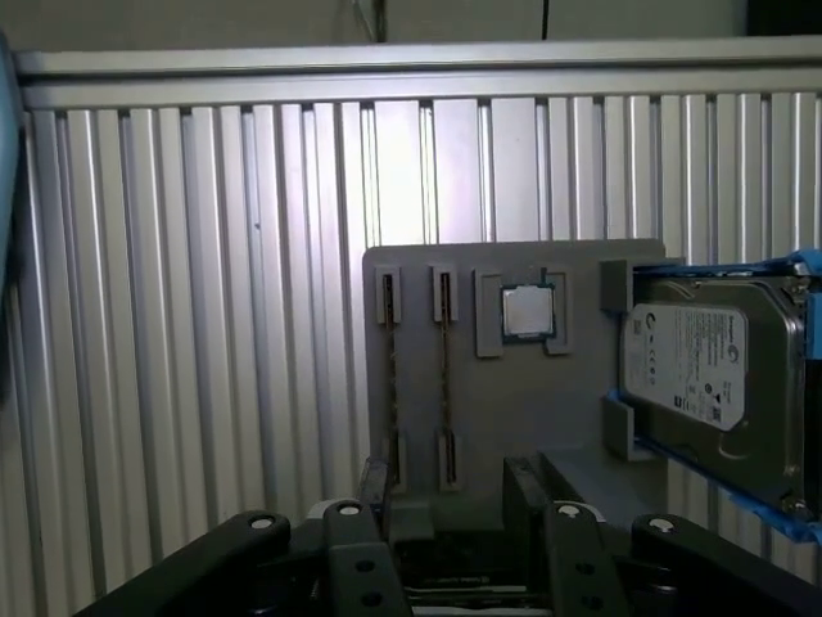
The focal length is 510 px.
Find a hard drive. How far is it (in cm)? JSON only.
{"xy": [721, 365], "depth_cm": 24.1}
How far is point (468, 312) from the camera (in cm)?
33.7
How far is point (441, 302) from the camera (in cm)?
32.7
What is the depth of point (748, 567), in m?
0.09
